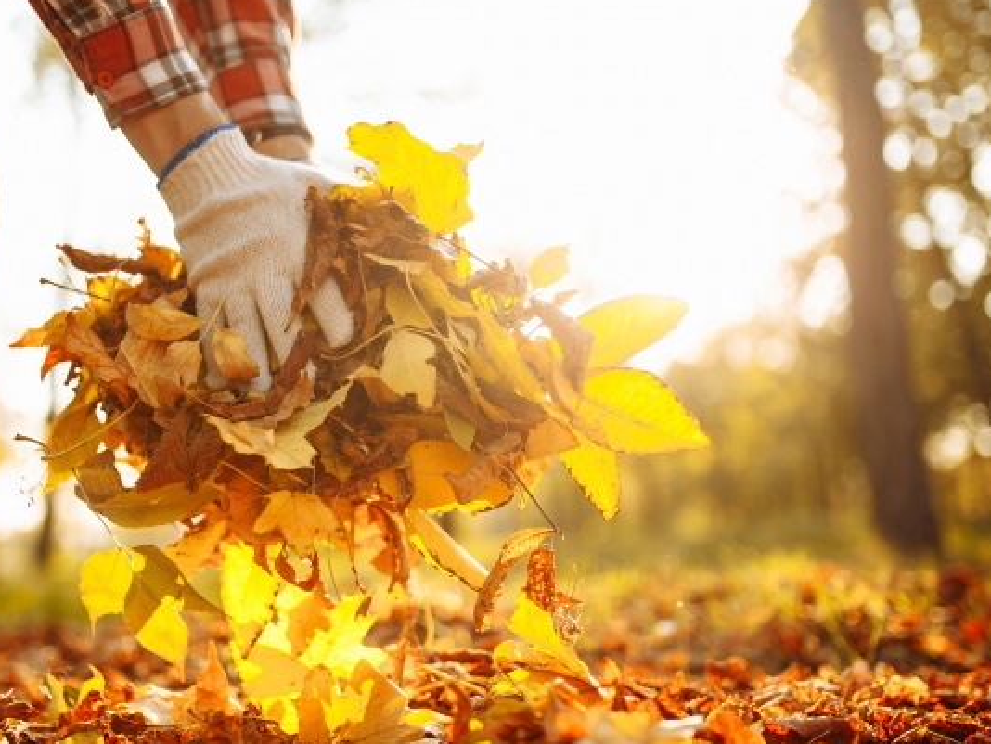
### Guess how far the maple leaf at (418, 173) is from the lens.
79.9 cm.

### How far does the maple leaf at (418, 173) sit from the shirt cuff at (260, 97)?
29.9 cm.

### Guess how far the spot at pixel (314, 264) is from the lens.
79.8 cm.

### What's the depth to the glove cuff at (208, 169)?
83.9 cm.

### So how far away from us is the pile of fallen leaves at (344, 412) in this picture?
76.6 cm.

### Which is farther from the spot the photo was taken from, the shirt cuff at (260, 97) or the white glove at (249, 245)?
The shirt cuff.

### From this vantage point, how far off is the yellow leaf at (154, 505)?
75.6 cm.

